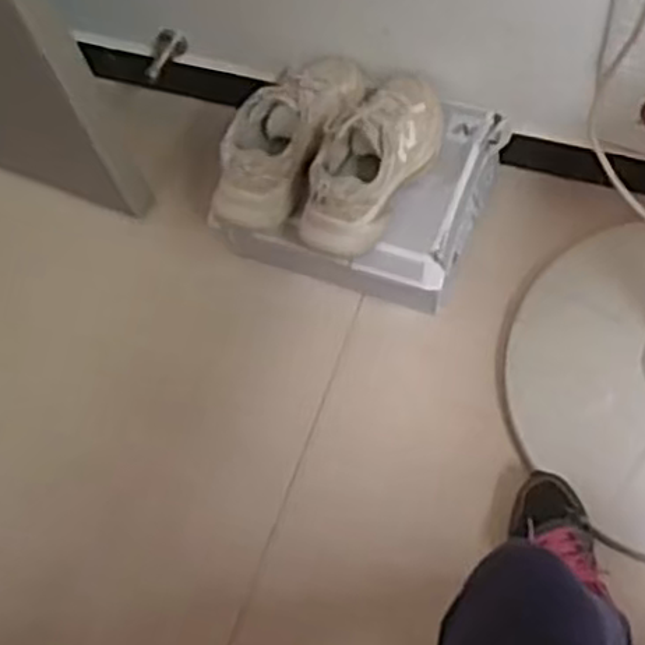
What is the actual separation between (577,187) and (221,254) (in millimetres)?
491

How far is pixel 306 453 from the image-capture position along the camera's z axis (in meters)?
1.119

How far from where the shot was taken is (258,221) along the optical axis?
1.123 metres

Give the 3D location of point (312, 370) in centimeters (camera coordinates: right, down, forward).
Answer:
(-0.9, 5.5, 114.8)

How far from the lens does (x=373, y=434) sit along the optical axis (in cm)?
113.6

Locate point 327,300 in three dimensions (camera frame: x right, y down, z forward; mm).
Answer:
(9, -29, 1185)

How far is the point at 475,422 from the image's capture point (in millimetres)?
1144

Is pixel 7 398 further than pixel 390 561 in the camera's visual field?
Yes

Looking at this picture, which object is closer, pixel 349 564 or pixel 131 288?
pixel 349 564

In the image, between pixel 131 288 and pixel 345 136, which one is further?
pixel 131 288

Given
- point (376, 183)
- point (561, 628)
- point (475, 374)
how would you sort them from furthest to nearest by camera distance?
point (475, 374), point (376, 183), point (561, 628)

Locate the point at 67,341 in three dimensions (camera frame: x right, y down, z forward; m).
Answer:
(-0.311, 0.019, 1.219)

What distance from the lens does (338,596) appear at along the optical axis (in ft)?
3.538

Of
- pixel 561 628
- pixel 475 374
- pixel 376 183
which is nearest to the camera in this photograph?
pixel 561 628

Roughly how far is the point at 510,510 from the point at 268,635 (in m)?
0.288

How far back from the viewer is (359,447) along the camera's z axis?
1129 mm

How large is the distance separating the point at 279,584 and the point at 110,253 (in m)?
0.452

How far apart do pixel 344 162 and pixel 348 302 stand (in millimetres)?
188

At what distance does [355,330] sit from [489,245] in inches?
8.00

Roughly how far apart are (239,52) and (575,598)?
3.404ft

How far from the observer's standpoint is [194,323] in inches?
51.14

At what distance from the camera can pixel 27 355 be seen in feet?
3.984

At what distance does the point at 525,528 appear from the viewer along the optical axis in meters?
0.976
